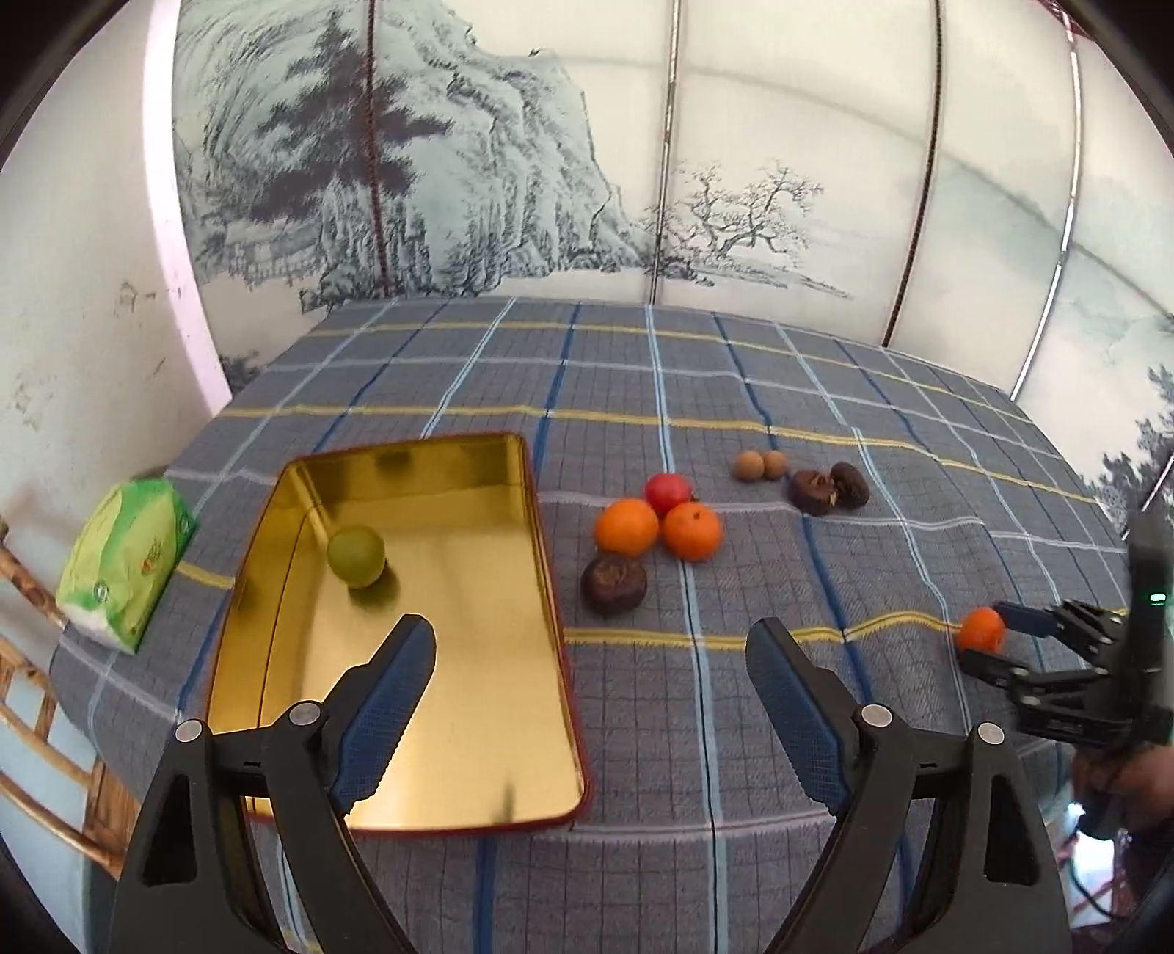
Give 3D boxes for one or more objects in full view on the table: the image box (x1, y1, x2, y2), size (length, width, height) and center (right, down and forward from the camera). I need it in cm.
dark brown mushroom: [580, 553, 648, 616], [3.4, 3.1, 2.2], [1.5, 6.4, 25.4] cm

